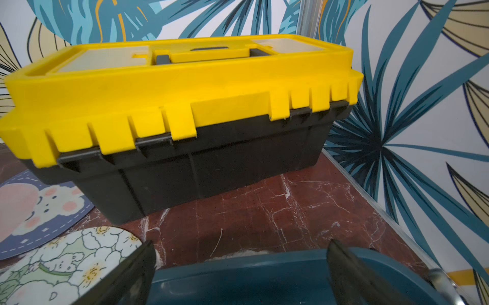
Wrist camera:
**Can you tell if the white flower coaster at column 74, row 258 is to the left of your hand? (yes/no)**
yes

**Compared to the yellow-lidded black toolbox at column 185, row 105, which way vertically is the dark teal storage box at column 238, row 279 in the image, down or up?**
down

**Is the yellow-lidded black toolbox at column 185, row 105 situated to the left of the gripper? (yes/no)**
yes

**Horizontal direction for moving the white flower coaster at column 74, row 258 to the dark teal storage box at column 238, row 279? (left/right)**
right

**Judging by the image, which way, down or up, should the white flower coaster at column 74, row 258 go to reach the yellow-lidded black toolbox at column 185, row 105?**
up

